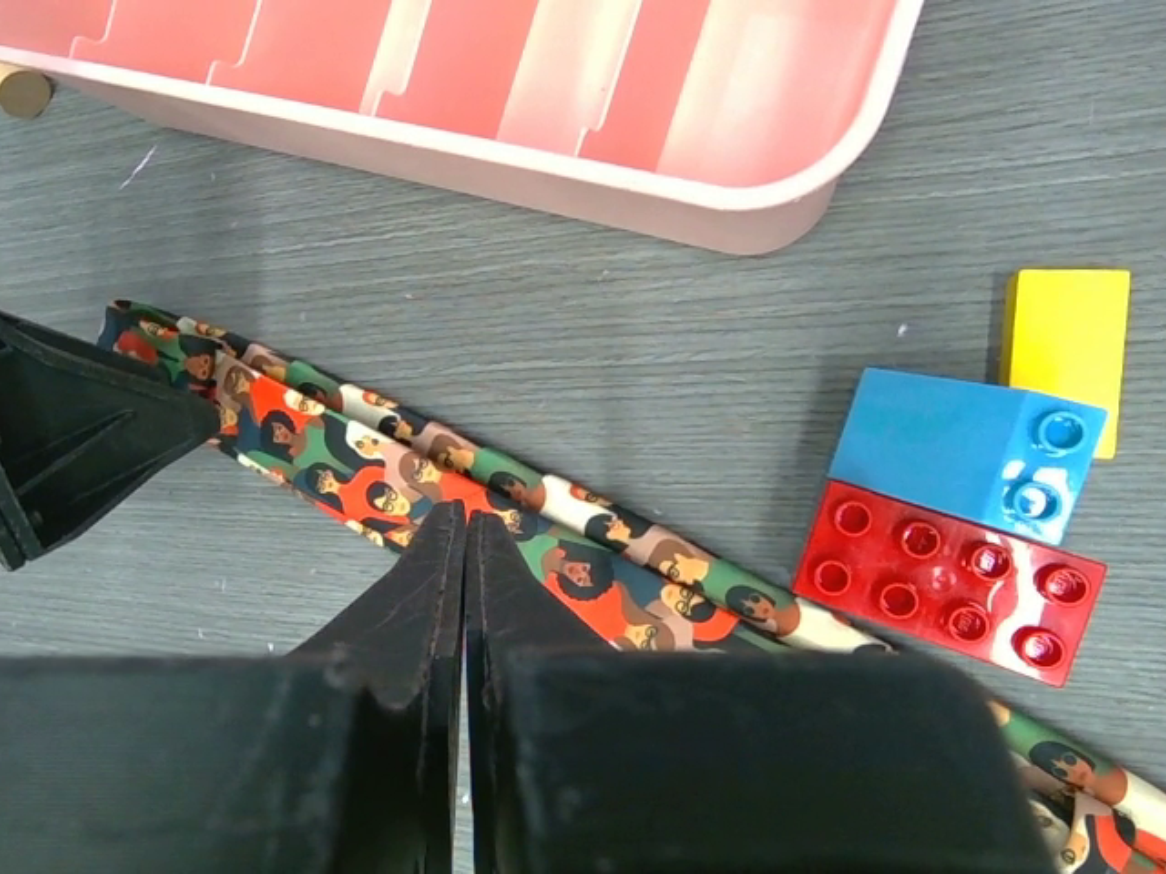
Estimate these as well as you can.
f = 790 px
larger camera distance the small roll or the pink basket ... the small roll
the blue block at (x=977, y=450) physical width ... 3 cm
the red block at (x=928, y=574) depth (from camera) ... 20 cm
